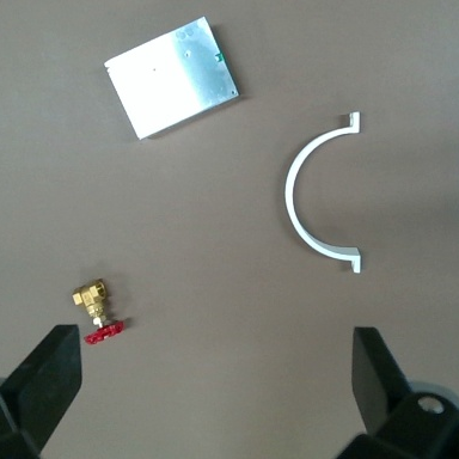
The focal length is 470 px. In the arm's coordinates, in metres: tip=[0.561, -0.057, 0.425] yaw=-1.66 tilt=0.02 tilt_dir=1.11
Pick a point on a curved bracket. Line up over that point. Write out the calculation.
Curved bracket: pixel (338, 252)
Where the gripper would land: (243, 198)
Error right in the image ≈ 0.119 m
Error up in the image ≈ -0.069 m
Image right, in the arm's axes = (cos(yaw), sin(yaw)) = (cos(-1.66), sin(-1.66)) = (-0.089, -0.996)
Image up, in the arm's axes = (-sin(yaw), cos(yaw)) = (0.996, -0.089)
Move = error right × image right + error up × image up = 0.119 × (-0.089, -0.996) + (-0.069) × (0.996, -0.089) = (-0.079, -0.112) m
Target = tip + move = (0.561, -0.057) + (-0.079, -0.112) = (0.482, -0.169) m
Distance to move = √((-0.079)² + (-0.112)²) = 0.137 m
Lined up before the move (within 0.02 m)? 0.137 ≥ 0.02, so no
